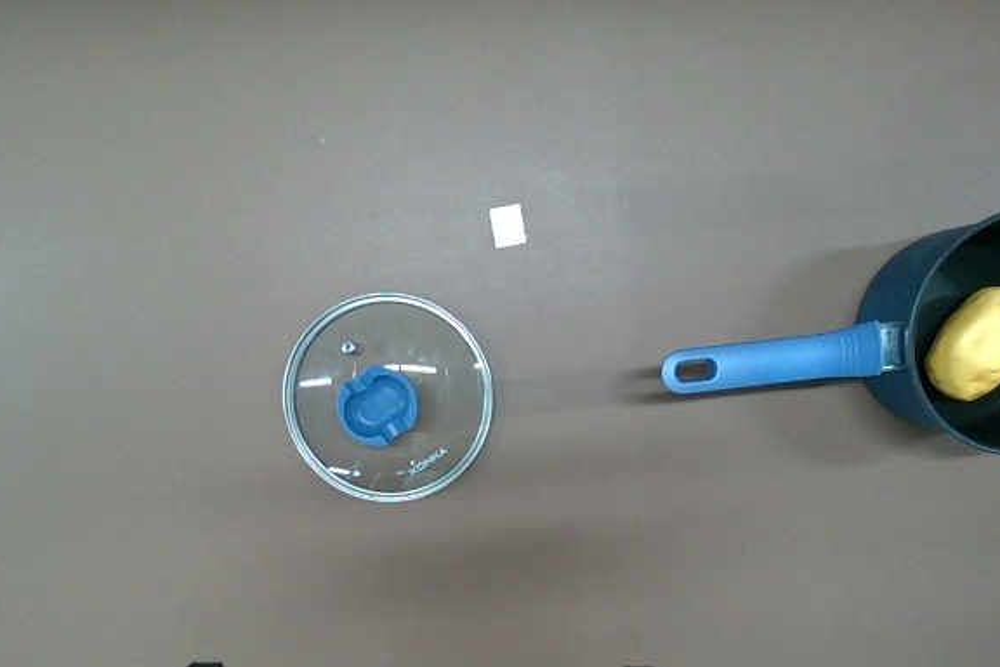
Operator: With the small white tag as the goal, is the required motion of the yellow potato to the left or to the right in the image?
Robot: Left
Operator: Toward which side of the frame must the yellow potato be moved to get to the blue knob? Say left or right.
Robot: Left
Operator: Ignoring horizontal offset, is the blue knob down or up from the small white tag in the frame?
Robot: Down
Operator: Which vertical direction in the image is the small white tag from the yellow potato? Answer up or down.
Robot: Up
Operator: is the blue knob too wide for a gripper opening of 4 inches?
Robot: Nope
